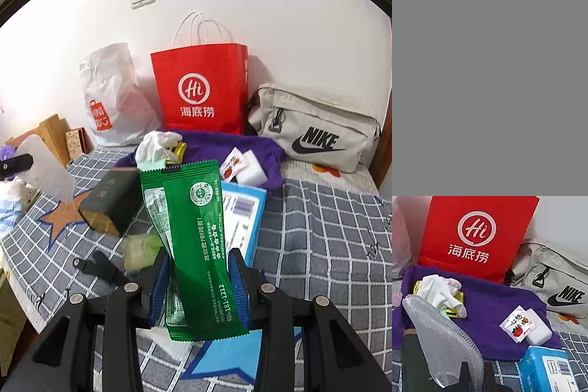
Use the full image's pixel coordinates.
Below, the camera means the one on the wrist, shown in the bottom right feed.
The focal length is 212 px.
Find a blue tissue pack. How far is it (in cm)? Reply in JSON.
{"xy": [554, 385], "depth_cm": 31.1}
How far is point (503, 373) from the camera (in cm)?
37.1
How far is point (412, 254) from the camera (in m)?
0.533
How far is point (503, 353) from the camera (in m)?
0.377
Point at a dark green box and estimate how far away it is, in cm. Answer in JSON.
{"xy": [417, 378], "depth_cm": 24.3}
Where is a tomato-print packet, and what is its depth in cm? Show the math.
Location: (523, 330)
Edges: (508, 335), (527, 316)
Size in pixels = √((527 − 508)² + (335 − 316)²) = 27 px
Physical size ≈ 5.8 cm
Depth = focal length × physical size ÷ size in pixels = 212 × 5.8 ÷ 27 = 45.5 cm
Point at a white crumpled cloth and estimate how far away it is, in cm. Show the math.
Location: (441, 289)
Edges: (422, 278), (466, 309)
Size in pixels = √((466 − 422)² + (309 − 278)²) = 54 px
Physical size ≈ 10.0 cm
Depth = focal length × physical size ÷ size in pixels = 212 × 10.0 ÷ 54 = 39.3 cm
